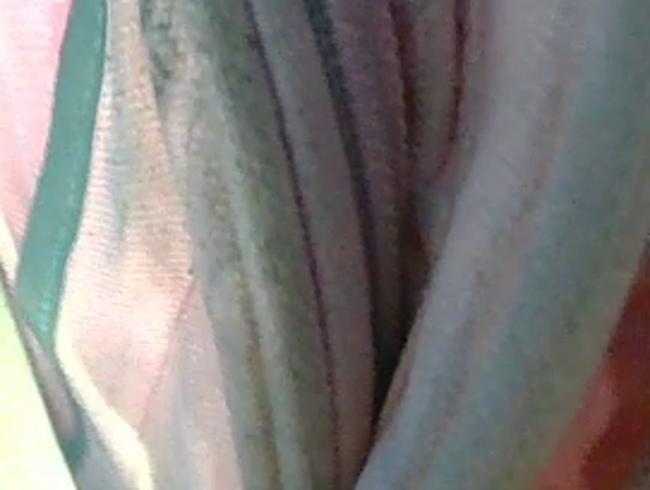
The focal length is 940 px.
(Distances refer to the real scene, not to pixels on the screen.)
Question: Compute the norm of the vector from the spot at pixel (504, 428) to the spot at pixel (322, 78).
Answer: 1.2 in

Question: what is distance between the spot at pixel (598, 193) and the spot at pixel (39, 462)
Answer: 20.9 in

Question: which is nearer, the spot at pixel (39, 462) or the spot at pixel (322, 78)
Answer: the spot at pixel (322, 78)

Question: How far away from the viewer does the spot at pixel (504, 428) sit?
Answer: 2.5 in

